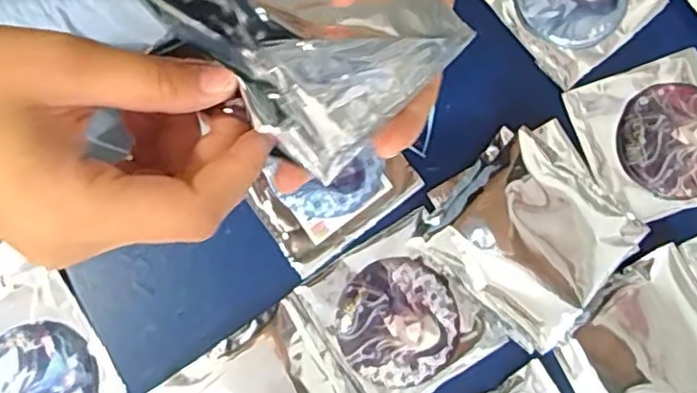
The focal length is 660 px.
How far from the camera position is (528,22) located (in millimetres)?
412

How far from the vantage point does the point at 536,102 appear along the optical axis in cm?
40.6

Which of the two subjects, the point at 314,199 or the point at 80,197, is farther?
the point at 314,199

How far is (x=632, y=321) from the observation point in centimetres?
37.0

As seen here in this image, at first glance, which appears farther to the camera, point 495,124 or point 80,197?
point 495,124

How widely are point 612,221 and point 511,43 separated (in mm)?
133

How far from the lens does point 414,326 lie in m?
0.399

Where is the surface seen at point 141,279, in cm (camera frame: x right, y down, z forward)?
(-12.5, 4.9, 43.0)

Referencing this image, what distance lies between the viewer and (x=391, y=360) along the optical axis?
1.312 ft

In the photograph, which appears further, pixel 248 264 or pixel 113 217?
pixel 248 264

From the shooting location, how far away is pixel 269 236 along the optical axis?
42.3 cm

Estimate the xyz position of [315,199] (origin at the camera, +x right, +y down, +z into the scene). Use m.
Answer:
(-0.019, 0.001, 0.410)

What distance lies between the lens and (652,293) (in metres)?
0.376

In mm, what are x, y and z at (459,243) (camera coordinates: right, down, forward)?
(67, 27, 387)

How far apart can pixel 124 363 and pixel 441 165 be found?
227 mm

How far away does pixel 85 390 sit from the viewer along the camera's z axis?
423mm

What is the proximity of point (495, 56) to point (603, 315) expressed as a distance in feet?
0.560

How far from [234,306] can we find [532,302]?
17.8 cm

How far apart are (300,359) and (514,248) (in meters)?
0.141

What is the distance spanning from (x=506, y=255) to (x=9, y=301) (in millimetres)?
304

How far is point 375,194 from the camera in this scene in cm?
41.8
